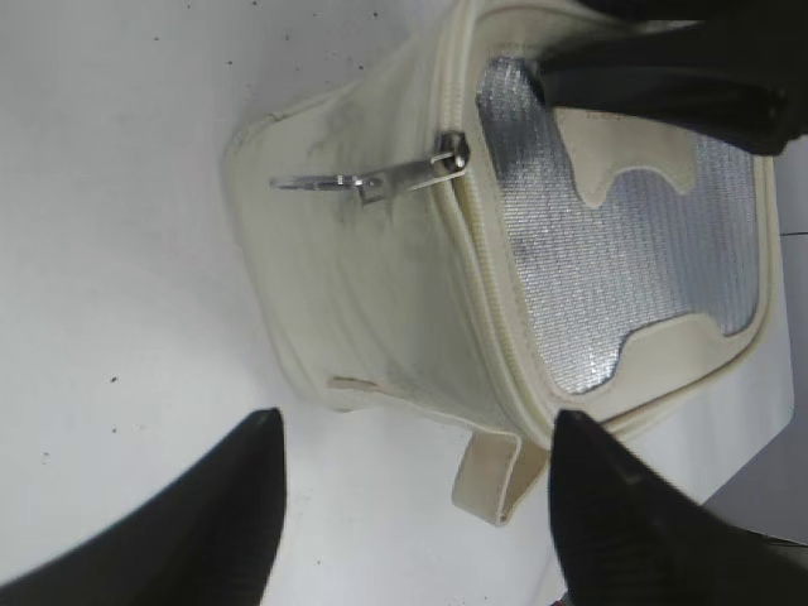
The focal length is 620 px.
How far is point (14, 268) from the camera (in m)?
0.209
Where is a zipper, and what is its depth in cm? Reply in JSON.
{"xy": [376, 186], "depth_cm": 16.6}
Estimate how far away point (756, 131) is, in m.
0.173
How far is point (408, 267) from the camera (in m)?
0.168
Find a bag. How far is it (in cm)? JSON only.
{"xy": [498, 261], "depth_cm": 15.8}
